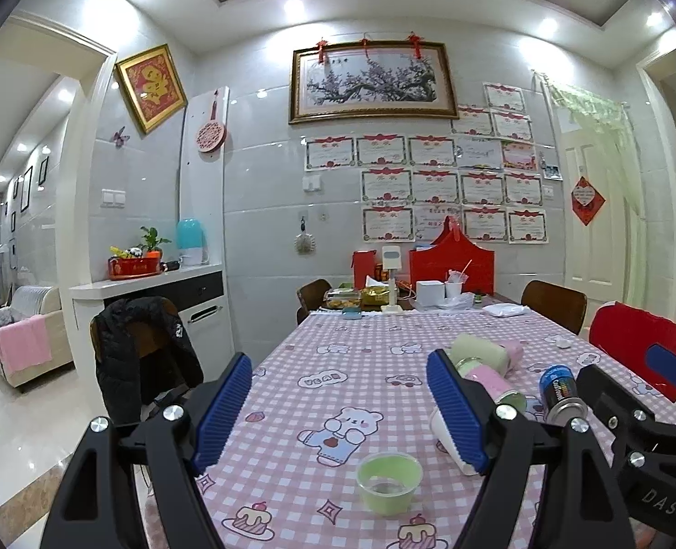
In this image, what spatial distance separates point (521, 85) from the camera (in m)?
1.186

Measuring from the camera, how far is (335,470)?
26.7 centimetres

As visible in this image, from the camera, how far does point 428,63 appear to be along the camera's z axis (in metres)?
1.266

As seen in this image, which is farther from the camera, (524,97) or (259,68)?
(259,68)

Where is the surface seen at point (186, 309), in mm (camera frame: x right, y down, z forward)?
(-748, 166, 1240)

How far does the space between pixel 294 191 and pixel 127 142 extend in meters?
1.003

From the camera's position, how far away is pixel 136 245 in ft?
3.981

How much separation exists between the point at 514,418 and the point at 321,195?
1.489m

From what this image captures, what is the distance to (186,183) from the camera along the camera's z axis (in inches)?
60.92

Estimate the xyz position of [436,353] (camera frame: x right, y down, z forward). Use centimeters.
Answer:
(4.0, 3.2, 10.6)

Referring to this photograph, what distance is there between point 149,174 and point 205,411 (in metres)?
1.706

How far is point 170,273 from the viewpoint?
115.9 centimetres

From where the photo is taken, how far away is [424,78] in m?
1.287

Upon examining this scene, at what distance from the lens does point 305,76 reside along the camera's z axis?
54.74 inches

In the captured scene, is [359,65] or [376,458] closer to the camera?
[376,458]

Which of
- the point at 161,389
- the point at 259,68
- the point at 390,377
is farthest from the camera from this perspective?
the point at 259,68

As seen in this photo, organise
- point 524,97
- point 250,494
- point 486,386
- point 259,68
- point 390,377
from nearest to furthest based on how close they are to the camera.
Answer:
point 250,494, point 486,386, point 390,377, point 524,97, point 259,68

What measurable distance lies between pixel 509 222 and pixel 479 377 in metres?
1.296

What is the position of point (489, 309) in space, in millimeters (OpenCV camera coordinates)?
(520, 119, 861)

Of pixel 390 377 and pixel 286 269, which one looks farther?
pixel 286 269

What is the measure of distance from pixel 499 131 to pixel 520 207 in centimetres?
45.7

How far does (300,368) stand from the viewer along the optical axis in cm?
55.4

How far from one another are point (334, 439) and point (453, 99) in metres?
1.665
